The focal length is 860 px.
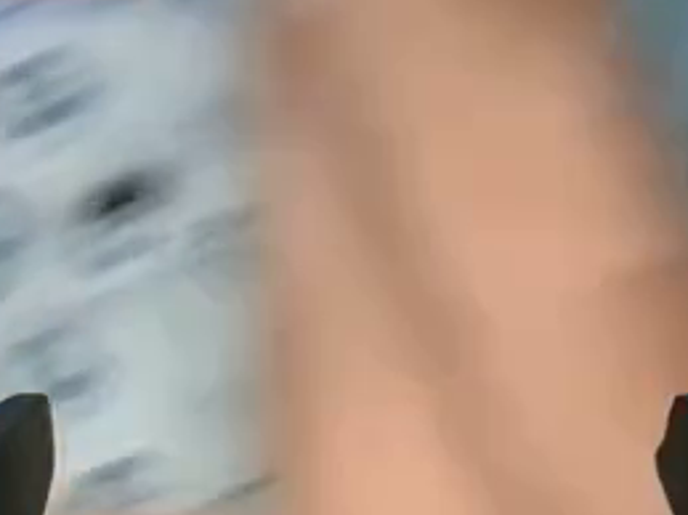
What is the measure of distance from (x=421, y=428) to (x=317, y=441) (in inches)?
1.50

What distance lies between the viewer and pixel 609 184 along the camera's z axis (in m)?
0.318

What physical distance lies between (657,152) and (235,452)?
0.597ft

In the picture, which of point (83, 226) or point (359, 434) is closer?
point (83, 226)

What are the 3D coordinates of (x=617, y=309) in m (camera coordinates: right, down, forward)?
(0.099, 0.019, 0.318)

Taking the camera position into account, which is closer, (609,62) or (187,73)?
(187,73)

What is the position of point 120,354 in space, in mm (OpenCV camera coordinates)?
(-71, 31, 272)

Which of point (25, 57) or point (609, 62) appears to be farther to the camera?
point (609, 62)

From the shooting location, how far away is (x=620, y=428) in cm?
31.8

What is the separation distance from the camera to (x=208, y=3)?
1.017ft

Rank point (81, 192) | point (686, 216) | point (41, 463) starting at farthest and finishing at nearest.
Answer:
1. point (686, 216)
2. point (81, 192)
3. point (41, 463)

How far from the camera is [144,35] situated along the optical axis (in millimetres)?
271

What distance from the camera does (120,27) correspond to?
0.271m

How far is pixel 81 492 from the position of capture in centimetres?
27.6

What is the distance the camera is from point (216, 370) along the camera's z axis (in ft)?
0.925

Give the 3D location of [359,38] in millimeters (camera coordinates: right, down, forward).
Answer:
(5, -78, 315)

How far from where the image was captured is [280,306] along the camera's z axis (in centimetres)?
31.4

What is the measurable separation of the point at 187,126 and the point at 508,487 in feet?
0.566

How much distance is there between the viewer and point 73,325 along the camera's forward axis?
0.271 metres

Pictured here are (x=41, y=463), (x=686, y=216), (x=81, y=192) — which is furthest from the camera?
(x=686, y=216)

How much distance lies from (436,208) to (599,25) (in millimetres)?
87

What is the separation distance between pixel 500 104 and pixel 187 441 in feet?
0.531

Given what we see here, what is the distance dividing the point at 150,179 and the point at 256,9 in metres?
0.084
